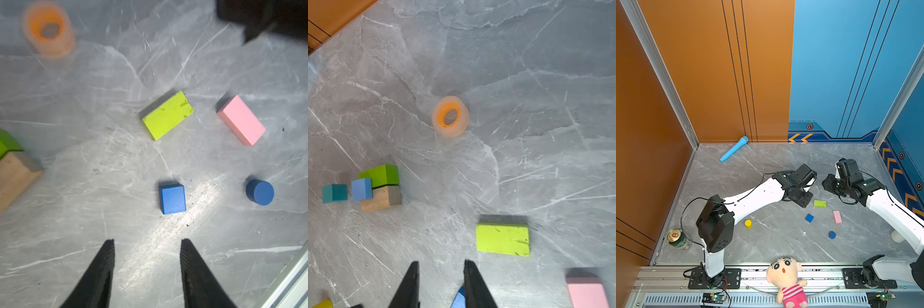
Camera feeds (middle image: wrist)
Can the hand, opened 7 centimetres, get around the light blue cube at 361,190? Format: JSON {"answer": true}
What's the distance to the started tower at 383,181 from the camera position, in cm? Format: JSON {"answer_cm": 29.1}
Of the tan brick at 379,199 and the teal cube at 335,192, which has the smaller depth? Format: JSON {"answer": "tan brick"}
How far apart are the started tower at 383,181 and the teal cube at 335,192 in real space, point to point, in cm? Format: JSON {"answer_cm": 12.2}
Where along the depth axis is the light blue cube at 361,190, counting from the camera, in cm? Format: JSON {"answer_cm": 29.0}
